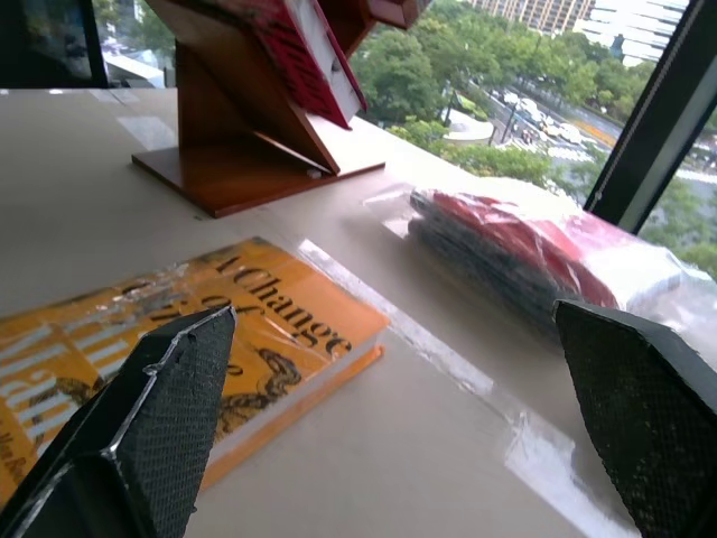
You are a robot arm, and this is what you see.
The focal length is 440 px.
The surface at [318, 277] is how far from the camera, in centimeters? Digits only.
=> 31.7
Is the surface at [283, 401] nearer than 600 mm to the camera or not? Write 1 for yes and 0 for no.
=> 1
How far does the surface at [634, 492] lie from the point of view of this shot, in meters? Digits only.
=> 0.072
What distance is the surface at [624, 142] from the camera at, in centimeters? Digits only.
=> 77.7
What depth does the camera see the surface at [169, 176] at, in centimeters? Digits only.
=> 46.1
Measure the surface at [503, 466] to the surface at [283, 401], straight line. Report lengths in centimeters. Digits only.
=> 13.6
